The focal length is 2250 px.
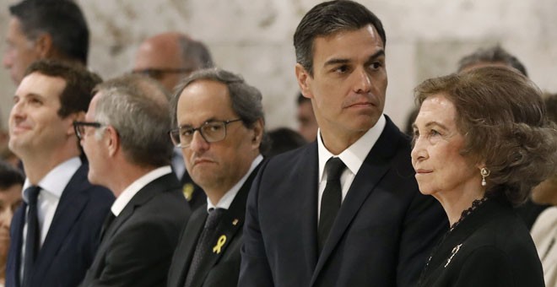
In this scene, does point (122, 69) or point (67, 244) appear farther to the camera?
point (122, 69)

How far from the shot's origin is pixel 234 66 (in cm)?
1598

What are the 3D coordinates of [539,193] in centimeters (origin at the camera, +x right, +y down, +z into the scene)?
(111, 21, 955)

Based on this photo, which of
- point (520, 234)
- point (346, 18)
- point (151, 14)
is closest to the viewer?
point (520, 234)

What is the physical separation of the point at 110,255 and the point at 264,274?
1452mm

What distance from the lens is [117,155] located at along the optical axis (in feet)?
32.9

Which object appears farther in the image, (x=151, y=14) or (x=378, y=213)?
(x=151, y=14)

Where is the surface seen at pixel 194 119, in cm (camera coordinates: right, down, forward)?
(-34, -10, 912)

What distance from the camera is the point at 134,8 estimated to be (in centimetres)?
1612

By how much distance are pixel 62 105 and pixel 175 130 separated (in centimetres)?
171

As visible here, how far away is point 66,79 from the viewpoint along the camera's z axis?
11.1m

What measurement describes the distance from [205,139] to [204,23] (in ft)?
22.7

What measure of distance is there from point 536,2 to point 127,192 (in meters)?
5.71

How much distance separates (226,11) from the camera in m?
15.9

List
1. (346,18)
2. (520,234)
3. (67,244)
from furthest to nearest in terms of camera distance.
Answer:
(67,244) → (346,18) → (520,234)

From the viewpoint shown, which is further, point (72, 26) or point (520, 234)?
point (72, 26)

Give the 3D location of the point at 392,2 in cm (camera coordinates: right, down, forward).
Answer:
(77, -96, 1527)

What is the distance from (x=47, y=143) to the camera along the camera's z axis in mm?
10820

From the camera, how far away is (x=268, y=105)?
52.2ft

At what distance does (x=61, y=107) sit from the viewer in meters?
10.9

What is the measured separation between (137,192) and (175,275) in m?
0.84

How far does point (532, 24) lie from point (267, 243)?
7.34 meters

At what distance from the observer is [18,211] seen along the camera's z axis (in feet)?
36.3
